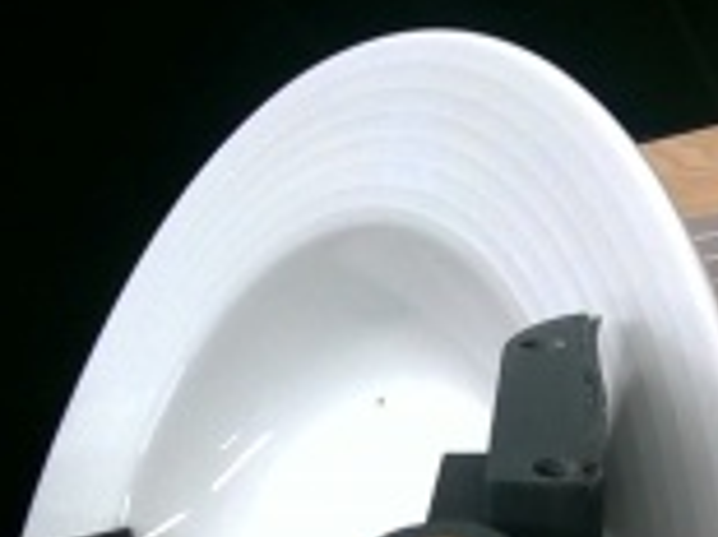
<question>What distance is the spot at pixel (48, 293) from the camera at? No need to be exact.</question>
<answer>1.25 meters</answer>
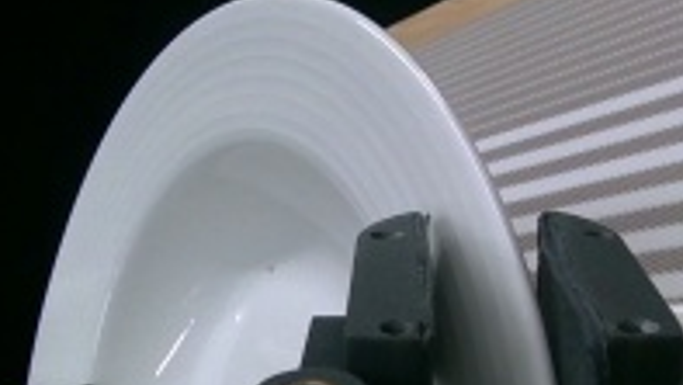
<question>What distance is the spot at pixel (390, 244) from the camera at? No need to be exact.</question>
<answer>0.09 meters</answer>
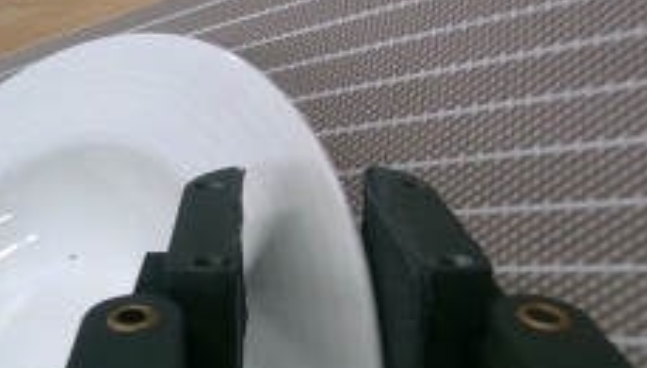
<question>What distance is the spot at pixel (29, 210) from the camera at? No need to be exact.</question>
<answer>0.17 meters</answer>
